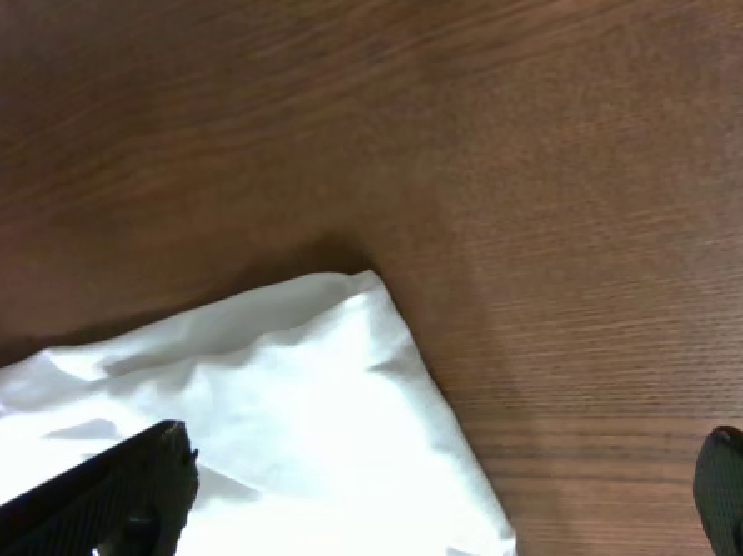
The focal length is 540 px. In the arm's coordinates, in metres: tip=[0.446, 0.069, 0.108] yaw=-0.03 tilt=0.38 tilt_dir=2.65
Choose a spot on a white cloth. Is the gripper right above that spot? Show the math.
White cloth: at (340, 471)
Spot straight below the gripper: (552, 273)
Error right in the image ≈ -0.096 m
Error up in the image ≈ -0.112 m
Image right, in the arm's axes = (cos(yaw), sin(yaw)) = (cos(-0.03), sin(-0.03)) = (1.000, -0.030)
Image up, in the arm's axes = (-sin(yaw), cos(yaw)) = (0.030, 1.000)
Move = error right × image right + error up × image up = -0.096 × (1.000, -0.030) + (-0.112) × (0.030, 1.000) = (-0.099, -0.109) m
Goal = tip + move = (0.446, 0.069) + (-0.099, -0.109) = (0.347, -0.040) m
Length of the move = √((-0.099)² + (-0.109)²) = 0.147 m
Lined up (within 0.02 m)? 0.147 ≥ 0.02, so no
